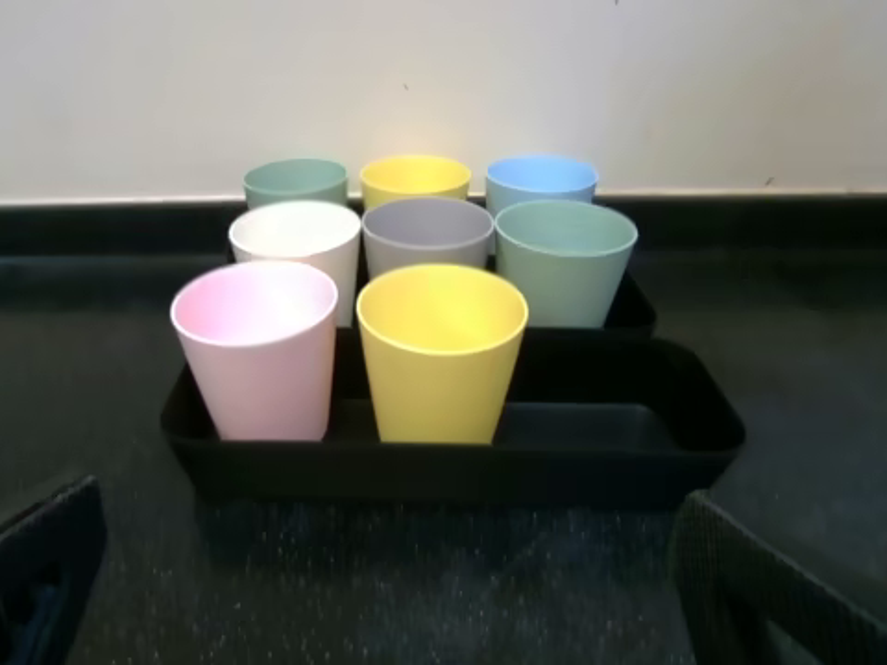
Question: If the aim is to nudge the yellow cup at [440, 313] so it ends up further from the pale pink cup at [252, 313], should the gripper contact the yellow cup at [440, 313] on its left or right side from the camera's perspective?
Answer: left

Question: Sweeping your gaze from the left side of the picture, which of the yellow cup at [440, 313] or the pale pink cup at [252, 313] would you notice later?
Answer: the yellow cup

